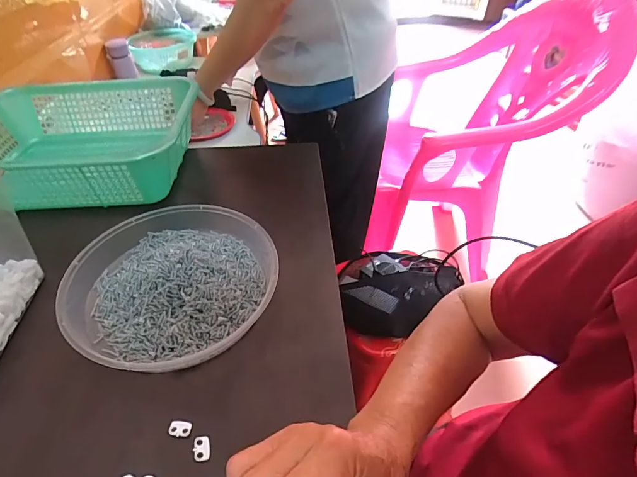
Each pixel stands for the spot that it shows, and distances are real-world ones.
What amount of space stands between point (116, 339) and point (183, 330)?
0.233ft

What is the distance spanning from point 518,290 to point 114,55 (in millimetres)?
1294

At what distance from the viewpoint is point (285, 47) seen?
0.81 m

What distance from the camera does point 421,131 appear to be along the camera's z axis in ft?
4.94

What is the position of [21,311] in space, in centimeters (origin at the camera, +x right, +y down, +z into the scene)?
(-33.6, 8.2, 39.8)

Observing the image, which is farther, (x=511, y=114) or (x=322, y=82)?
(x=511, y=114)

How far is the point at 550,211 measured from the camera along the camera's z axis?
184.2 centimetres

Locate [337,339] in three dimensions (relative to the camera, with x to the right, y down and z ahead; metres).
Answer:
(0.018, 0.103, 0.393)

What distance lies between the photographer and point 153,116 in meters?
0.70

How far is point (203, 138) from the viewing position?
2.981ft

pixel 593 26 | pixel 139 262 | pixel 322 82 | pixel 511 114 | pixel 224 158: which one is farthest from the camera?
pixel 511 114

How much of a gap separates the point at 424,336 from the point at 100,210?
0.48 metres

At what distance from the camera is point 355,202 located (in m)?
1.02

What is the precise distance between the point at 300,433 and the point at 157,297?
0.744 feet

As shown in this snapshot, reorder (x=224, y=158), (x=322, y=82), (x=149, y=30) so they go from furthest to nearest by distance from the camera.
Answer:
(x=149, y=30), (x=322, y=82), (x=224, y=158)

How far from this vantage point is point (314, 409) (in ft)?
1.11

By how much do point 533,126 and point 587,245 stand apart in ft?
2.83

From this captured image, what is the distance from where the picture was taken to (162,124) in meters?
0.72

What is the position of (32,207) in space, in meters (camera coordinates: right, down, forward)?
(-0.419, -0.045, 0.517)

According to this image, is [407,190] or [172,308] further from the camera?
[407,190]

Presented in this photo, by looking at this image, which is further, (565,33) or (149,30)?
(149,30)

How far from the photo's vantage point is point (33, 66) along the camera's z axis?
1282 millimetres

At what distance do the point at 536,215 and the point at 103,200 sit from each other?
1.86m
